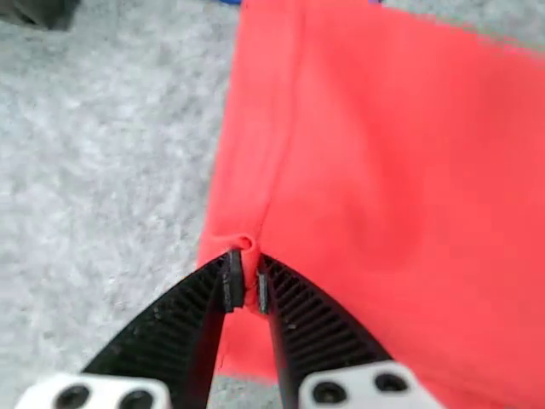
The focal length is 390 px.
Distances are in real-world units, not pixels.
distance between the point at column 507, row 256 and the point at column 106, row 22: 0.171 meters
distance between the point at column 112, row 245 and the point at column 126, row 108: 0.056 meters
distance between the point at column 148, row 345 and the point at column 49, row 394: 0.021 meters
